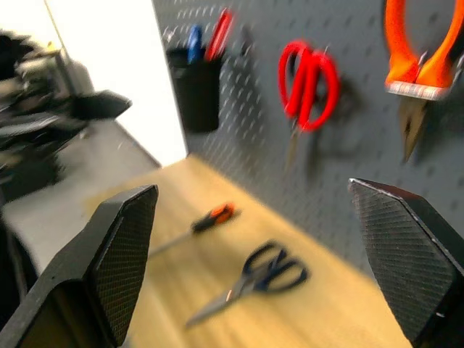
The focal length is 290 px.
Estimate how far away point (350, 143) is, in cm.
30.5
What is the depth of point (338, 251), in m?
0.40
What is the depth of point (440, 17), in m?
0.19
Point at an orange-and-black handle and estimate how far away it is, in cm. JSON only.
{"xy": [222, 213], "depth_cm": 51.5}
